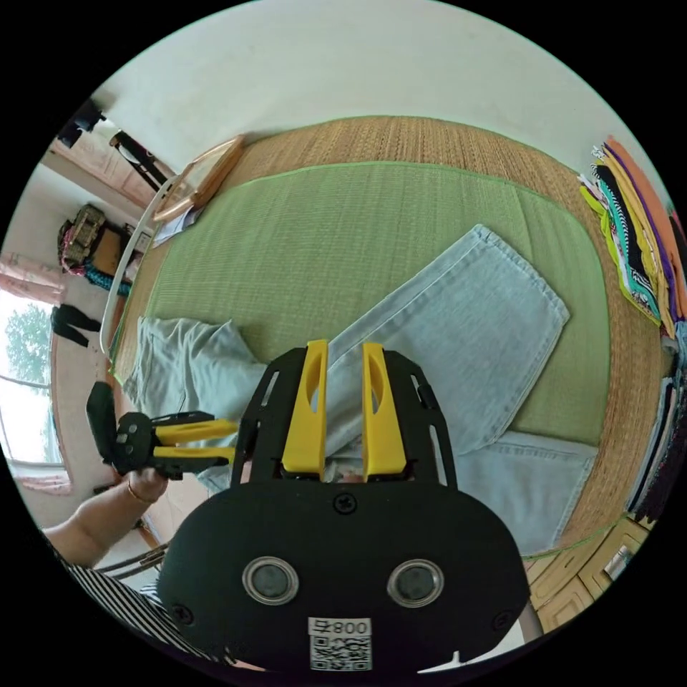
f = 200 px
Q: Depth of the point at (235, 404) from the viewer? A rough figure will do.
A: 318 mm
Q: Is the camera closer to the point at (394, 241) than to the point at (518, 312)?
A: no
Q: So which is further, the point at (264, 282) or the point at (421, 282)?
A: the point at (264, 282)
